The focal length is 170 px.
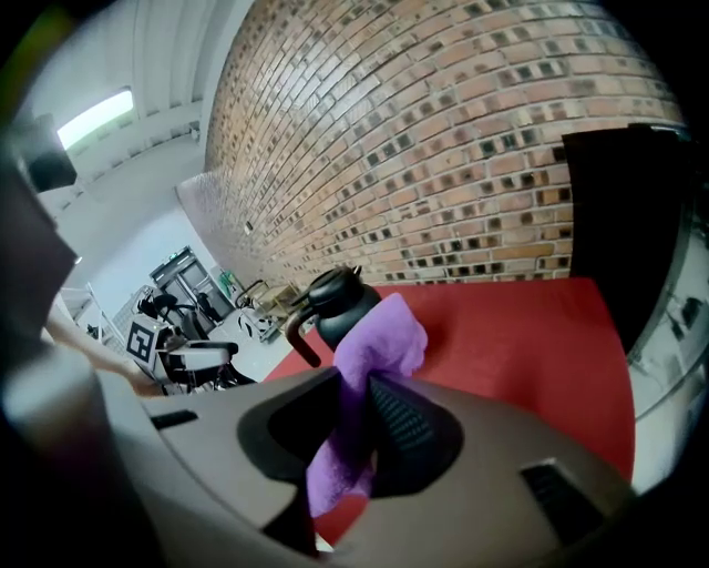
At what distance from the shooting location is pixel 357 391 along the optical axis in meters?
0.098

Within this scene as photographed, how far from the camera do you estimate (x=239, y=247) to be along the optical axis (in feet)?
7.322

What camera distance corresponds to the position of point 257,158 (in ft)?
2.886

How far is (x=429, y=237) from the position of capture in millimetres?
637

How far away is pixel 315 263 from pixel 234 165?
44.16 inches

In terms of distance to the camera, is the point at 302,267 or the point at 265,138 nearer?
the point at 265,138

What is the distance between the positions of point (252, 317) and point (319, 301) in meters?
2.374

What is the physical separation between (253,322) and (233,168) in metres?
1.908

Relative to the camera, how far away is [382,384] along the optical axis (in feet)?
0.291

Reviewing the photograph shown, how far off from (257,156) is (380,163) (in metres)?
0.891

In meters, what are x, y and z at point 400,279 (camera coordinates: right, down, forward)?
(0.253, -0.011, 0.865)

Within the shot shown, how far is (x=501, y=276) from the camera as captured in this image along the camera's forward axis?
1.762ft

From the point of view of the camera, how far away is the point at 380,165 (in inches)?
22.10

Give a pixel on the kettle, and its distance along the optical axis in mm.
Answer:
[331, 302], 289 mm

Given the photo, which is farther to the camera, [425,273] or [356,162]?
[425,273]

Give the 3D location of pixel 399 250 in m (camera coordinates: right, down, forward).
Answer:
(0.219, -0.146, 0.762)

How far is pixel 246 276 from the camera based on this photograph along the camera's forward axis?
3.123 metres

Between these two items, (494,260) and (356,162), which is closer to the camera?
(494,260)
